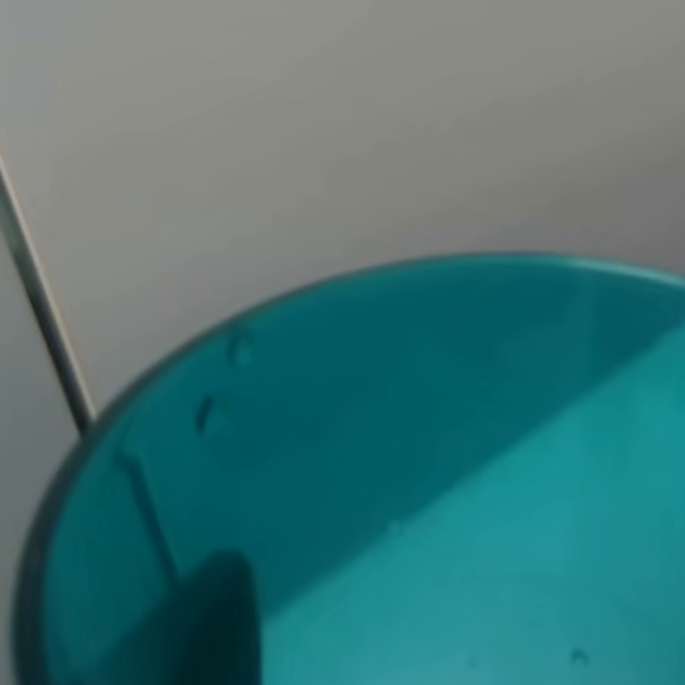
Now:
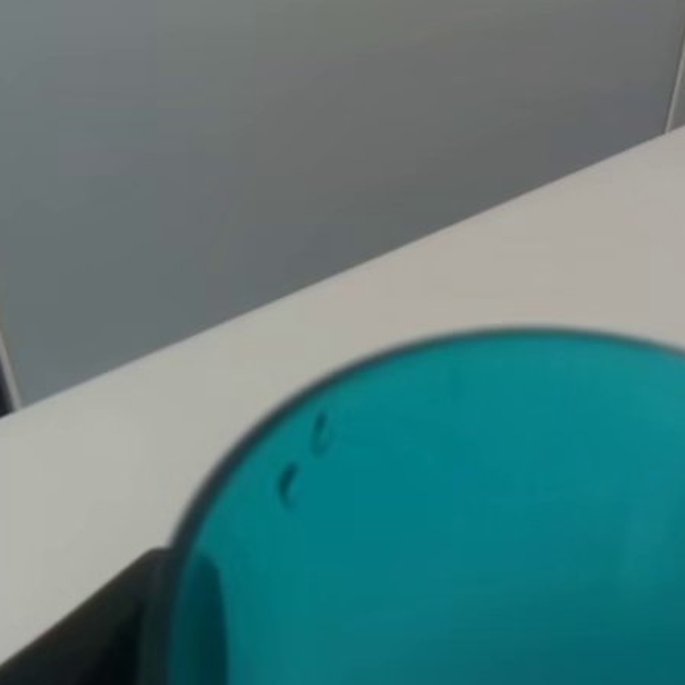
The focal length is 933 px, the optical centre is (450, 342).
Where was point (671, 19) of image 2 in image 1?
out of view
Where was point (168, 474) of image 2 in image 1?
out of view
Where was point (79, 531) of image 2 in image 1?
out of view
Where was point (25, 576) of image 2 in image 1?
out of view
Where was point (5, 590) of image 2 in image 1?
out of view
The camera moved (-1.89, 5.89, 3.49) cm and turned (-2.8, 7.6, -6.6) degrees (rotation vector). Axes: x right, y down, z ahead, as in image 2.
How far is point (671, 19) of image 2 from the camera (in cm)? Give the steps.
In image 1: out of view, so can't triangulate
Depth by eye ≈ 52.0 cm
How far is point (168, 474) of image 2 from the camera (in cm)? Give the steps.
In image 1: out of view, so can't triangulate
Depth by eye ≈ 21.3 cm
